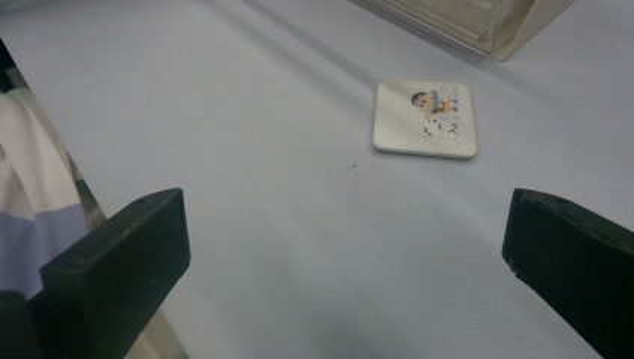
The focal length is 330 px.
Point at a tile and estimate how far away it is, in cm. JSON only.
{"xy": [425, 117], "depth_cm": 19.6}
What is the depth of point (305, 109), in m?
0.211
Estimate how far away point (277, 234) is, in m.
0.167
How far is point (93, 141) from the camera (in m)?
0.210
